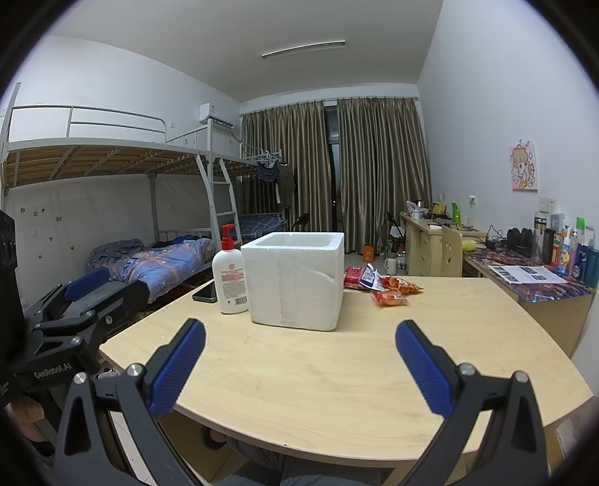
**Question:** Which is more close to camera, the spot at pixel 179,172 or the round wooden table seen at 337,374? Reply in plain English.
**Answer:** For the spot at pixel 179,172 versus the round wooden table seen at 337,374, closer to the camera is the round wooden table seen at 337,374.

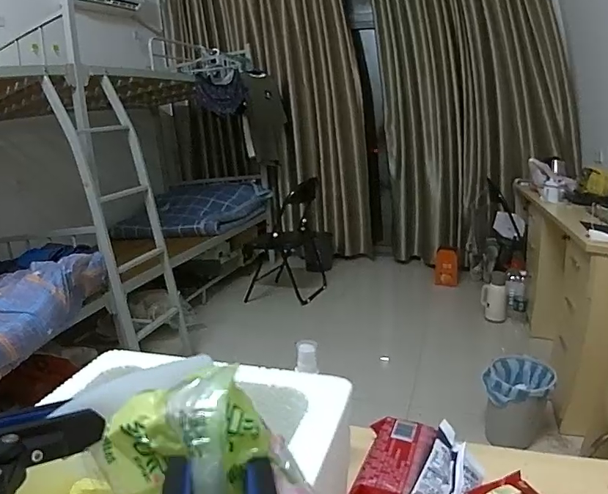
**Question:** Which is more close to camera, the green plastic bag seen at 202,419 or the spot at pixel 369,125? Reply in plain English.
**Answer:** For the green plastic bag seen at 202,419 versus the spot at pixel 369,125, closer to the camera is the green plastic bag seen at 202,419.

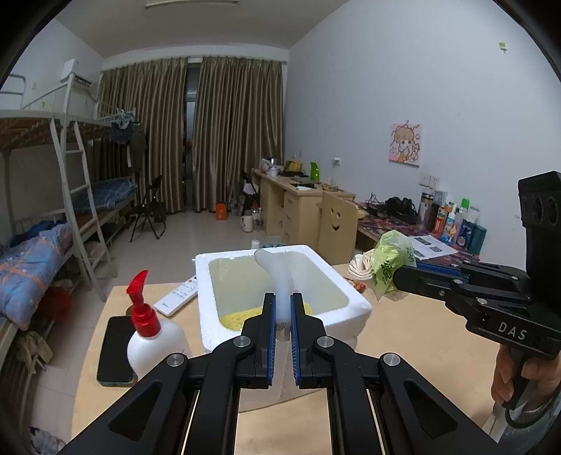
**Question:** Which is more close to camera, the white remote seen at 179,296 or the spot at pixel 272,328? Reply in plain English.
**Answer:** For the white remote seen at 179,296 versus the spot at pixel 272,328, closer to the camera is the spot at pixel 272,328.

